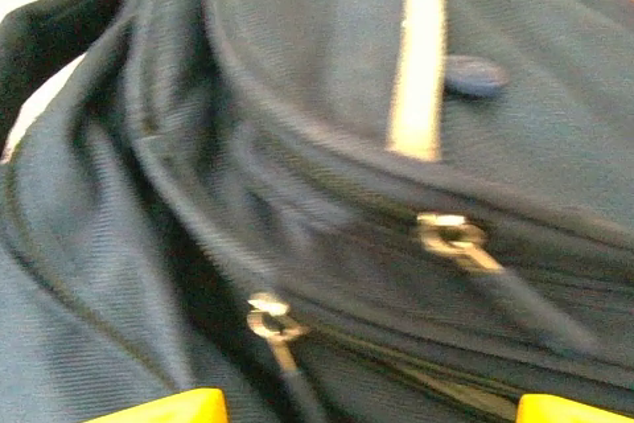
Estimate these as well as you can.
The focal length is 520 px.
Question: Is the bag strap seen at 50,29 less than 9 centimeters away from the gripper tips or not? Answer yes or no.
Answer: No

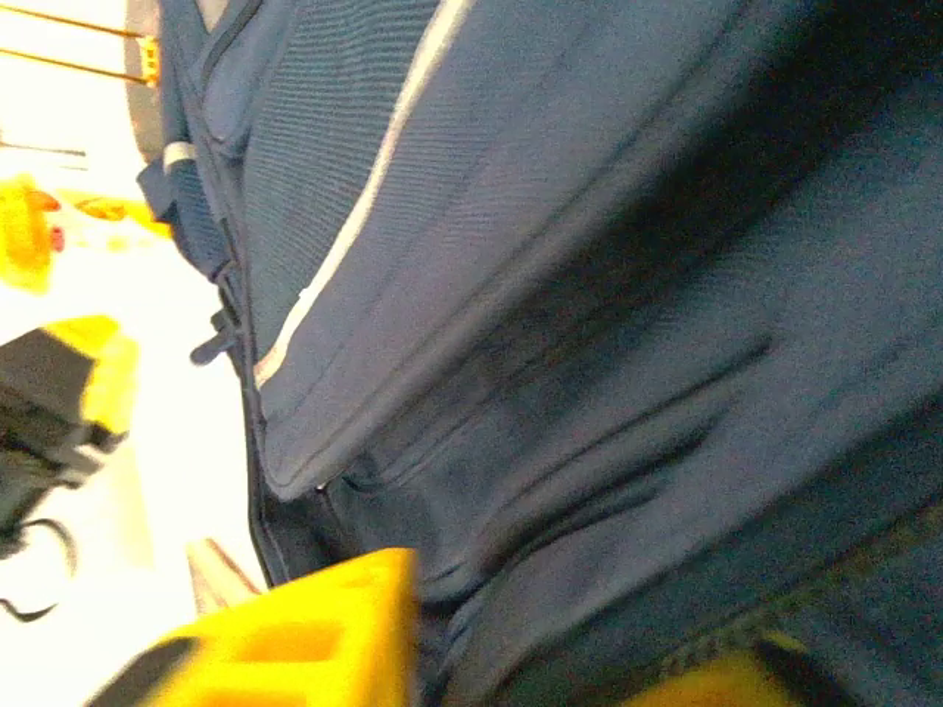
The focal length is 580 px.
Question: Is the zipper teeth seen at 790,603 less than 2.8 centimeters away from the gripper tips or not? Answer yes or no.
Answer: No

